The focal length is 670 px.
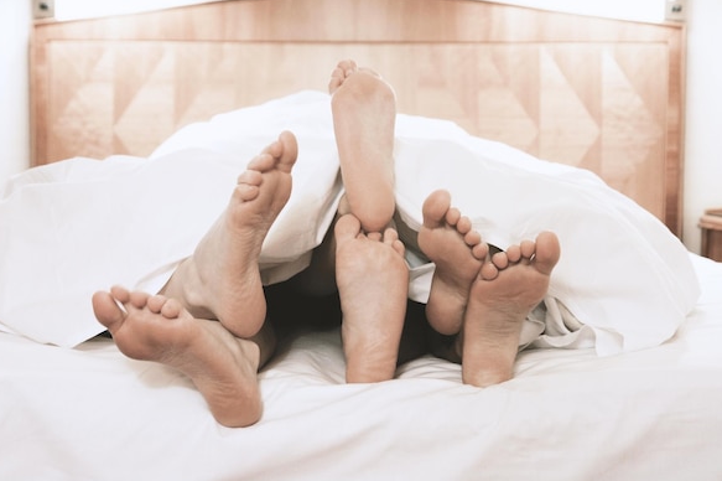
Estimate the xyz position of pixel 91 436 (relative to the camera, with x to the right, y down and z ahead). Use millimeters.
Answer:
(-275, 200, 685)

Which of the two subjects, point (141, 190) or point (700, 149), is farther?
point (700, 149)

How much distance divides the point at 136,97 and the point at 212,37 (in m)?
0.32

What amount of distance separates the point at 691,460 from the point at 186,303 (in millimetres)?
578

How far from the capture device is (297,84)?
2.27 m

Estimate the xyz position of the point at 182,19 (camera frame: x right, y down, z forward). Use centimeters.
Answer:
(-60, -74, 226)

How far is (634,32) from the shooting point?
91.0 inches

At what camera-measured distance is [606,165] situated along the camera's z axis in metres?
2.32

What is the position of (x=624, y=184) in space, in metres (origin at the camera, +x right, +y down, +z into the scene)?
(0.91, -0.19, 2.34)

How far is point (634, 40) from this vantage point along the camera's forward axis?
7.58 feet

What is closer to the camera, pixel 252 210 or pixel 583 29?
pixel 252 210

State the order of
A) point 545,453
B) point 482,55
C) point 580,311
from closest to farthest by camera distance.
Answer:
point 545,453 → point 580,311 → point 482,55

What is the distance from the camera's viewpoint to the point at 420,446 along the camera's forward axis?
2.24 ft

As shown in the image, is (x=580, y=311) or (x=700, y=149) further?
(x=700, y=149)

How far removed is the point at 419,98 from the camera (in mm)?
2285

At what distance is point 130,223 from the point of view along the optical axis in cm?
93

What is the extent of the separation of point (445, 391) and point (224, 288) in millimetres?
263

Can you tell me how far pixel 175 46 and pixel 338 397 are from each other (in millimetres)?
1854

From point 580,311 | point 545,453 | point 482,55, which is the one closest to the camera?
point 545,453

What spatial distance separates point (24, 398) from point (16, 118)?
193 centimetres

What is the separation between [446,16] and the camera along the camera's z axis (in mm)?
2284

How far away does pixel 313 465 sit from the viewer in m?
0.68

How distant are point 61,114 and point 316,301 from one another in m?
1.59
